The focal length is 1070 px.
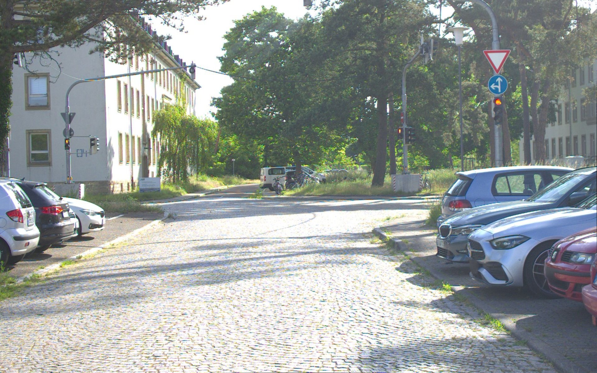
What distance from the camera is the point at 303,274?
50.4 feet

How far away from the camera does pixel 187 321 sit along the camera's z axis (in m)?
10.6

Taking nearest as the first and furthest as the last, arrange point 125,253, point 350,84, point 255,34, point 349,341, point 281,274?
point 349,341 → point 281,274 → point 125,253 → point 350,84 → point 255,34

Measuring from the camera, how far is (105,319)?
11.1 meters

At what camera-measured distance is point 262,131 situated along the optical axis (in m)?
73.6

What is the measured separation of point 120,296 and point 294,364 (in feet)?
17.7

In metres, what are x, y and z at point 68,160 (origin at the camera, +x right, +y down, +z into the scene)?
(-14.03, -1.34, 65.63)

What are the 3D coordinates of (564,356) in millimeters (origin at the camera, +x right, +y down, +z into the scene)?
(2216, 1428, 8796)

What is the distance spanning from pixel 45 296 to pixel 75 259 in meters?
6.01

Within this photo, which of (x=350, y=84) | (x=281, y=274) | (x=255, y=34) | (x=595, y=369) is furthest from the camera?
(x=255, y=34)

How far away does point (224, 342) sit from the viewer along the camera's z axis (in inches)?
371

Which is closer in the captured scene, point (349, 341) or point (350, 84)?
point (349, 341)

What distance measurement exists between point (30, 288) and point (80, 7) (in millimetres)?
22783

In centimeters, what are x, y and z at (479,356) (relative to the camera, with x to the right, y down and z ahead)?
(153, 144, 889)

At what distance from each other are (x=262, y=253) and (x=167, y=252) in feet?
6.42

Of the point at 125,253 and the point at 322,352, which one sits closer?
the point at 322,352

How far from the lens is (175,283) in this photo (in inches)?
577

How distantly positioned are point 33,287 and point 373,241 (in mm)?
9184

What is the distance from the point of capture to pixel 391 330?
10.1m

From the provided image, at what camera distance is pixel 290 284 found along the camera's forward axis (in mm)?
13979

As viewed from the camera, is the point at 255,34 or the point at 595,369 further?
the point at 255,34

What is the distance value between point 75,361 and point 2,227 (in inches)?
338

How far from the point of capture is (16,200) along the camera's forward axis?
663 inches
